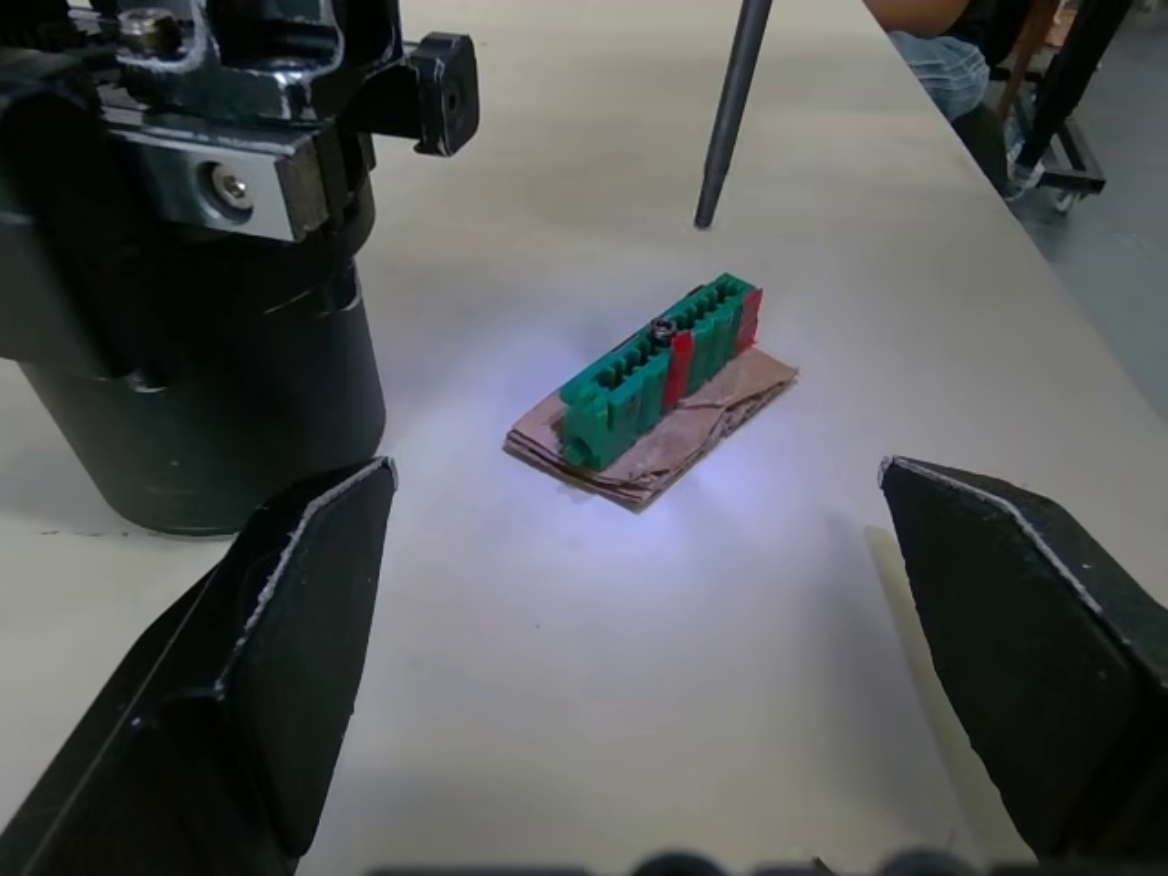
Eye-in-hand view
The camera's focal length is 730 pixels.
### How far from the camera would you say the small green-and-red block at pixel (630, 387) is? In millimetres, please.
118 millimetres

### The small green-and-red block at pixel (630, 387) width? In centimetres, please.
1.4 centimetres

